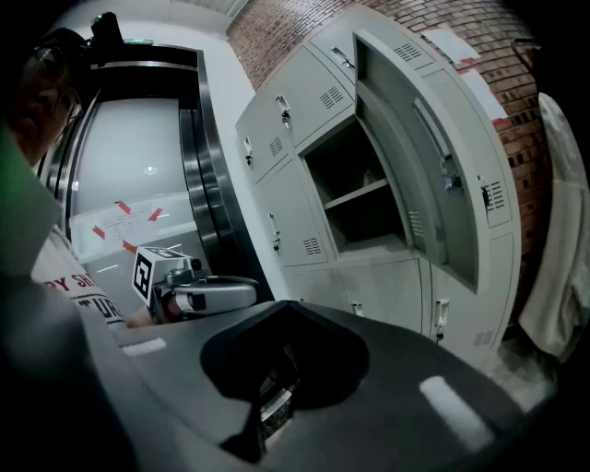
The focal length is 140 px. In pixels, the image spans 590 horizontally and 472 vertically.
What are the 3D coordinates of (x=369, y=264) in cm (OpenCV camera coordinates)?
(23.8, 9.5, 41.3)

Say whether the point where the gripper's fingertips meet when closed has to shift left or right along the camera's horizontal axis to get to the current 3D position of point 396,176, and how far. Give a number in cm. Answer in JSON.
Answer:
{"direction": "right", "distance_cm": 27.3}

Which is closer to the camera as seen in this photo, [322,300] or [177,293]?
[177,293]

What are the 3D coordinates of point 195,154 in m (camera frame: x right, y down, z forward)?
(-0.643, -0.519, 0.715)

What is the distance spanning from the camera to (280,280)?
0.737 m

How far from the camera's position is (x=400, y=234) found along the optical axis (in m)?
0.479

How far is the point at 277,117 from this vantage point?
1.634 ft

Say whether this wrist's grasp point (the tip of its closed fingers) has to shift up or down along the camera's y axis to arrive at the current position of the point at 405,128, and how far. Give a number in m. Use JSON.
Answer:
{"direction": "up", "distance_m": 0.239}

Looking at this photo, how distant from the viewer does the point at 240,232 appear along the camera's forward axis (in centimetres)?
62.9

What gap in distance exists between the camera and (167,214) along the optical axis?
58.8cm

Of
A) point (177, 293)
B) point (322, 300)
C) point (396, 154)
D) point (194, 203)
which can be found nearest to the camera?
point (177, 293)

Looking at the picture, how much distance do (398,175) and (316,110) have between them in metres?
0.355

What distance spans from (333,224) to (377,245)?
0.662 feet

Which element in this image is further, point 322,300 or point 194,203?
point 194,203

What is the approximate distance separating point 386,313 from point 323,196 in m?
0.515

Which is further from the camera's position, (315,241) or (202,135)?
(202,135)

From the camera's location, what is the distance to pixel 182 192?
2.149ft

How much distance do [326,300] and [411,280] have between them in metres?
0.346

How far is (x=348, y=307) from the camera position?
500 mm

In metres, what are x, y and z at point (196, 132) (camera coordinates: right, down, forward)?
(-0.649, -0.675, 0.680)

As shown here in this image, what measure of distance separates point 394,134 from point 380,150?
0.424ft

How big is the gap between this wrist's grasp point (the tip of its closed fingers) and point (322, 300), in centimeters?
55.1

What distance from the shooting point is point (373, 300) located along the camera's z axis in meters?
0.424

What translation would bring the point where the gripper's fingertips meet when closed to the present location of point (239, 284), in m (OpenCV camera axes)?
(-0.061, 0.008, 0.051)

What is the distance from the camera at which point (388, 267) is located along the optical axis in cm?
37.3

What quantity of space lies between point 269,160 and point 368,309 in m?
0.739

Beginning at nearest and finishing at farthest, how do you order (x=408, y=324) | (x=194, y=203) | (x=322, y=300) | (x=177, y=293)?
(x=177, y=293) < (x=408, y=324) < (x=322, y=300) < (x=194, y=203)
